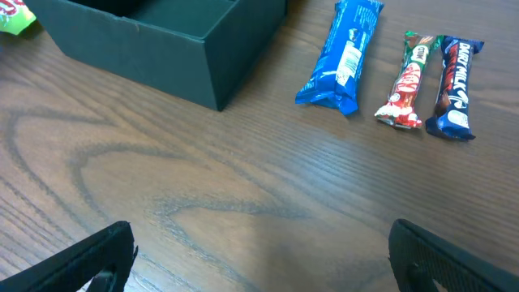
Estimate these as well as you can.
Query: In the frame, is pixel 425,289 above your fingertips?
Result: No.
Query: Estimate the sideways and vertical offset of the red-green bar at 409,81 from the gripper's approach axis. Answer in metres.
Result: Right: 0.132 m / up: 0.027 m.
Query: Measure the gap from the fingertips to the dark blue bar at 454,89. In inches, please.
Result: Approx. 8.9 in.
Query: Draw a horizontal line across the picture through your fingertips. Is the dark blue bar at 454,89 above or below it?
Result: Above.
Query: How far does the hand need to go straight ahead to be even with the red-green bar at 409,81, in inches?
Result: Approx. 6.3 in.
